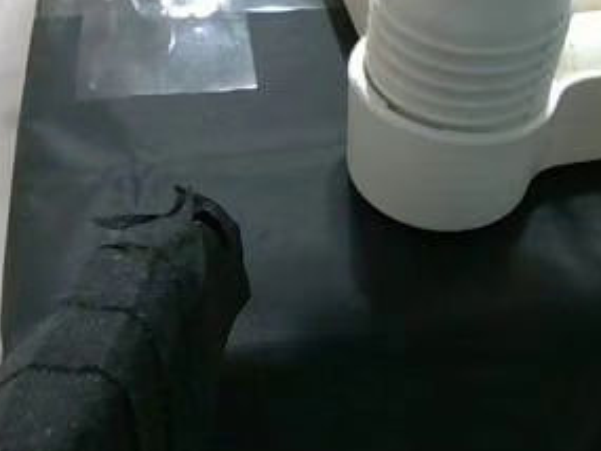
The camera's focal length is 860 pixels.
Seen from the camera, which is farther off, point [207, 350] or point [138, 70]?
point [138, 70]
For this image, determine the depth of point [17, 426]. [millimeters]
67
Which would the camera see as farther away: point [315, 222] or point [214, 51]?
point [214, 51]
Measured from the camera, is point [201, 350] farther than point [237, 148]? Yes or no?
no
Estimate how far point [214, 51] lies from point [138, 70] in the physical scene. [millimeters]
25
